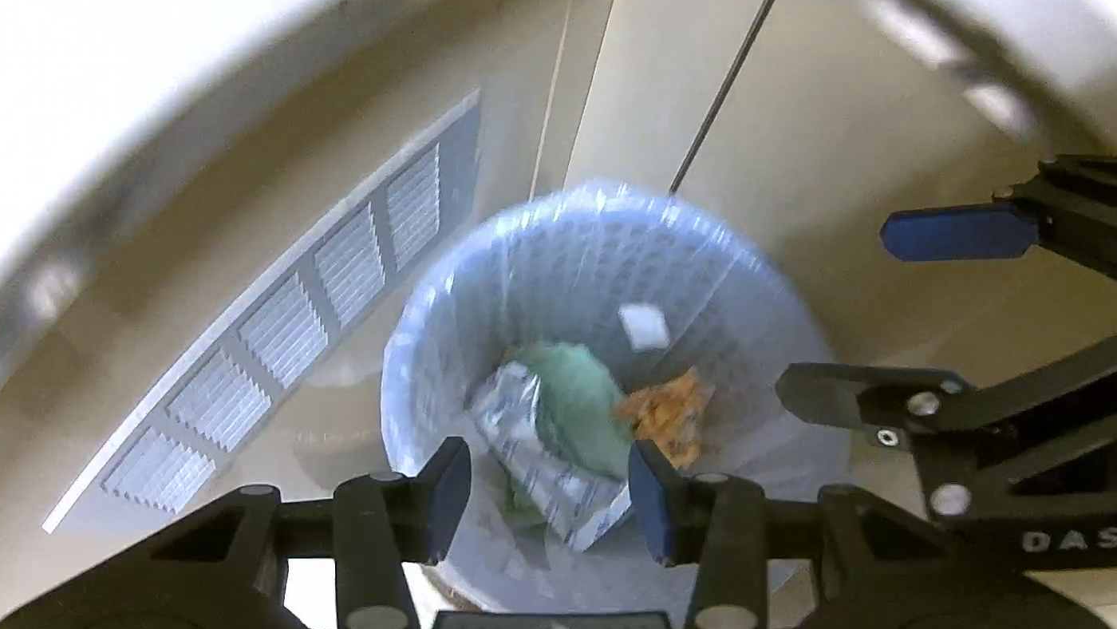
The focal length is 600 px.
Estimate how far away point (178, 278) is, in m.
0.142
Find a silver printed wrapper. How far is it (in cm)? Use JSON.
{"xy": [545, 480], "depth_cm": 40.9}
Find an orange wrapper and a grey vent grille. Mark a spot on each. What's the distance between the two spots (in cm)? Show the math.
Orange wrapper: pixel (672, 417), depth ≈ 40.2 cm
Grey vent grille: pixel (290, 321), depth ≈ 21.2 cm
Offset across the image ≈ 19.6 cm
Depth offset = 40.2 − 21.2 = 19.0 cm
Total distance = √(offset across the image² + depth offset²) = √(19.6² + 19.0²) = 27.3 cm
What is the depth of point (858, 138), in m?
0.240
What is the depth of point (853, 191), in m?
0.264
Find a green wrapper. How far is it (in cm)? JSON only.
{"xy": [581, 409], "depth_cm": 41.2}
